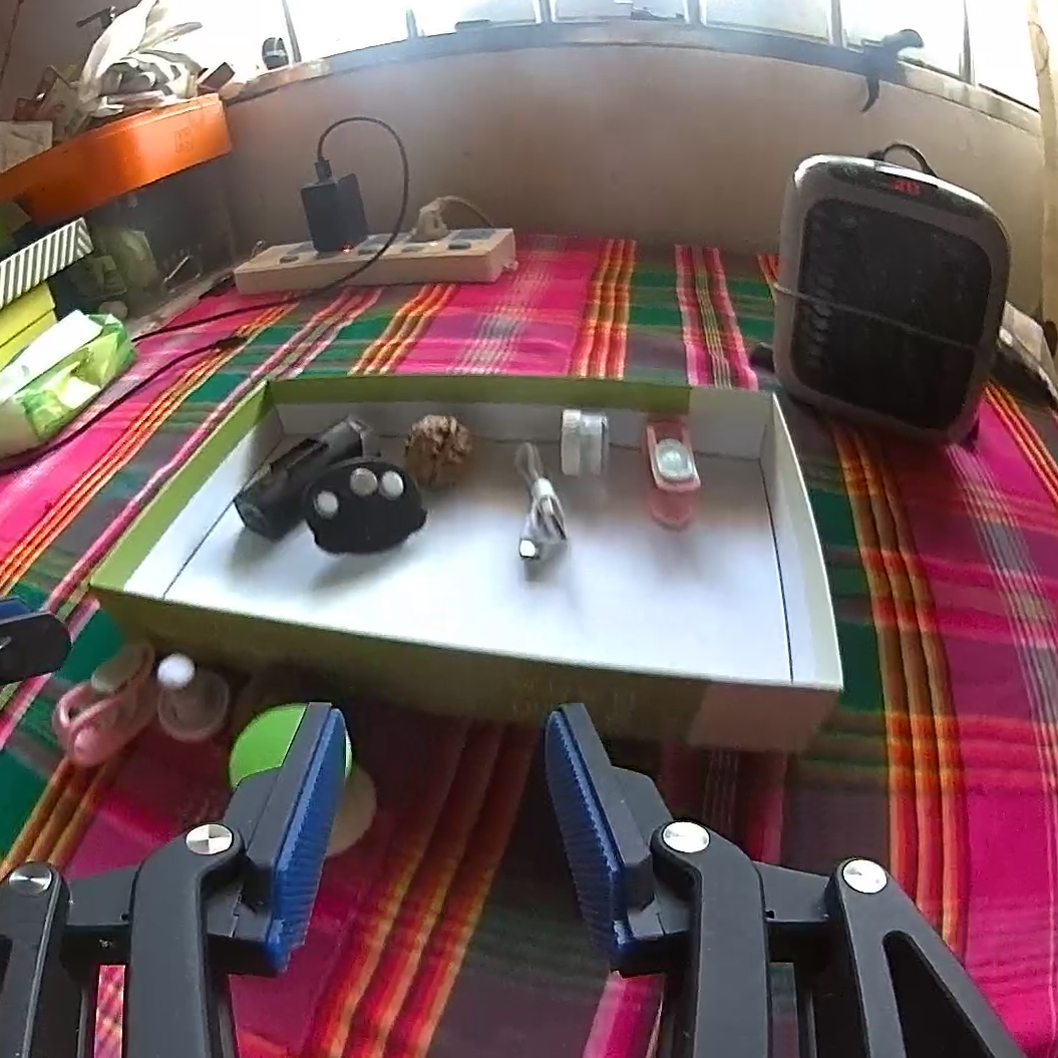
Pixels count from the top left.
Which is safer from a crop that removes the top part of the photo, the walnut or the power strip?
Answer: the walnut
Moving straight at a fixed speed, which of the walnut or the power strip would take the camera more seconds to touch?
Answer: the power strip
